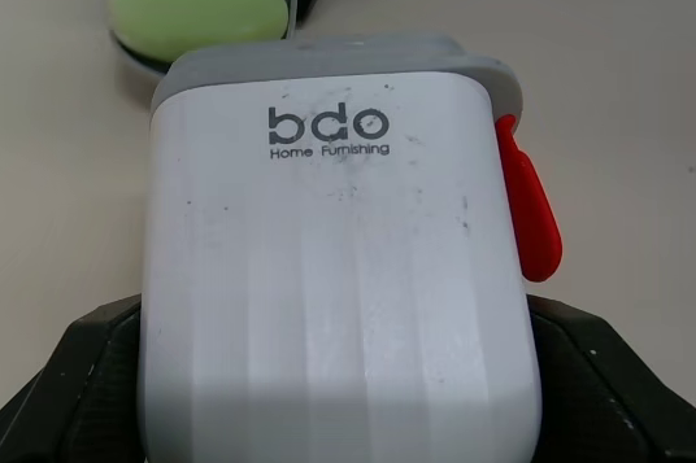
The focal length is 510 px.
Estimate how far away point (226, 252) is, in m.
0.077
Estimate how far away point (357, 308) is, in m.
0.071
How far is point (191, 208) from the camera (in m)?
0.080
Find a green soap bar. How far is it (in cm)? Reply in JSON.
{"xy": [169, 12], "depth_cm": 13.6}
